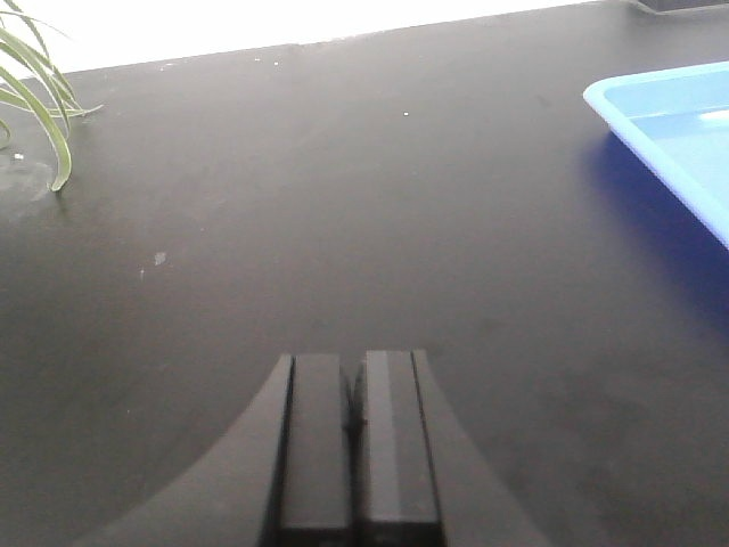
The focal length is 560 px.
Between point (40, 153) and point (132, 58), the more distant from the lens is point (132, 58).
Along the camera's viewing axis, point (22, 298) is 14.8 inches out.
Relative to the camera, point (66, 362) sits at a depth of 12.6 inches.
